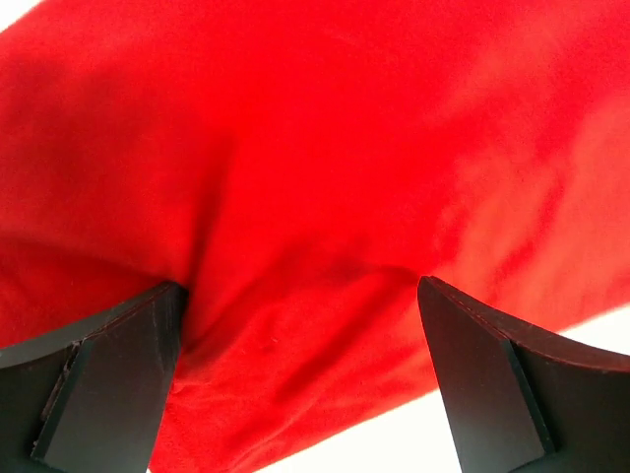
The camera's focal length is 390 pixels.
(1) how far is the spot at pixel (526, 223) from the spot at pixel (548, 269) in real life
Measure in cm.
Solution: around 2.7 cm
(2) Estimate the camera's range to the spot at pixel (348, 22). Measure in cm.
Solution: around 12.0 cm
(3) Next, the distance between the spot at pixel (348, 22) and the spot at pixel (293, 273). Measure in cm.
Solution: around 8.6 cm
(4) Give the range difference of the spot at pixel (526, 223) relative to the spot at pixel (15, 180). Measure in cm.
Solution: around 3.3 cm
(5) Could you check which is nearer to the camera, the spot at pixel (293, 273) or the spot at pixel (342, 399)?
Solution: the spot at pixel (293, 273)
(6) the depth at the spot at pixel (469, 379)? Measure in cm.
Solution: around 10.3 cm
